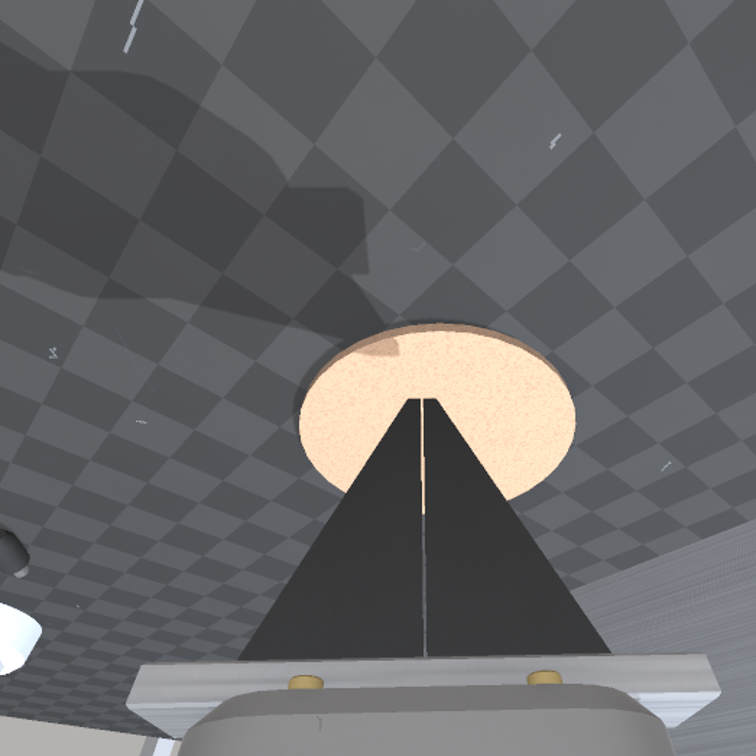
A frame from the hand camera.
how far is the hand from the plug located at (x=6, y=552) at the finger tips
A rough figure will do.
That's about 0.22 metres.

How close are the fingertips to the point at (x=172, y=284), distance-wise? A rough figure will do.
0.08 metres, roughly.

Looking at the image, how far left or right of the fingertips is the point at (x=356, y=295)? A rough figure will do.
I'd say 0.02 metres to the left.

